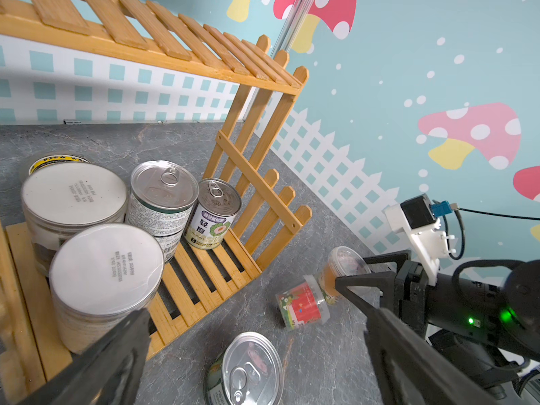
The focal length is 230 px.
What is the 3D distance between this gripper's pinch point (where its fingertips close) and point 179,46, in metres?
0.174

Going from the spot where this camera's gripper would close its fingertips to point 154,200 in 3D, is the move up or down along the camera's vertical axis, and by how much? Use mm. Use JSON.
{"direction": "up", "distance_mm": 50}

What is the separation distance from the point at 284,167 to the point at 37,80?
606 millimetres

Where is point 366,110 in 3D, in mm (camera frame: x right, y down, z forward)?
(274, -248, 666)

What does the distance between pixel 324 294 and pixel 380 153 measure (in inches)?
18.38

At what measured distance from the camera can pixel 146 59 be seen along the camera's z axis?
137mm

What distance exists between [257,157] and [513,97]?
570 millimetres

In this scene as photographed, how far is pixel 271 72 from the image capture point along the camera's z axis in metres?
0.245

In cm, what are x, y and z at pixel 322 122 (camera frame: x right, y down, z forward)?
(16.9, -24.6, 74.3)

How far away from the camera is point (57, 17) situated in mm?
99

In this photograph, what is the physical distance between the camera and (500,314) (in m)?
0.238

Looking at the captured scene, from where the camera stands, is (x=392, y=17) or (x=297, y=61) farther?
(x=297, y=61)

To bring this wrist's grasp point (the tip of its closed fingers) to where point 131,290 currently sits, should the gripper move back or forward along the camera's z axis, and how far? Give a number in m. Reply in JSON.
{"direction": "forward", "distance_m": 0.088}

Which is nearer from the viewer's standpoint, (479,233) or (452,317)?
(452,317)

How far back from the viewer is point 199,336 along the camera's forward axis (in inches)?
11.80

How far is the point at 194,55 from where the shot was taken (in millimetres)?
169

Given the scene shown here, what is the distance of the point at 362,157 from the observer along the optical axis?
70.2cm

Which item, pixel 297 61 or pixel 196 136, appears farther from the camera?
pixel 297 61

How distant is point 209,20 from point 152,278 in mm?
580

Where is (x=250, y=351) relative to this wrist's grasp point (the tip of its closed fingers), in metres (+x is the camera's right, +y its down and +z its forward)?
(-0.017, 0.113, 0.169)

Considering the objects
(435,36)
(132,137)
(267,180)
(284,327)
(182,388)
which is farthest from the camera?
(435,36)

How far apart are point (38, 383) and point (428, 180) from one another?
75.5 cm

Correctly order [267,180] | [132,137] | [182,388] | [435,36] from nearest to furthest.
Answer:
[182,388] < [267,180] < [132,137] < [435,36]

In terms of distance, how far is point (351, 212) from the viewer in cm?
76.1

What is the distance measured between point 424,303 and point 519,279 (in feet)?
0.264

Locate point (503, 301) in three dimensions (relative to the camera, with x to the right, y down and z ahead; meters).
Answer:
(0.226, 0.090, 0.239)

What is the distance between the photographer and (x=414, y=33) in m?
0.568
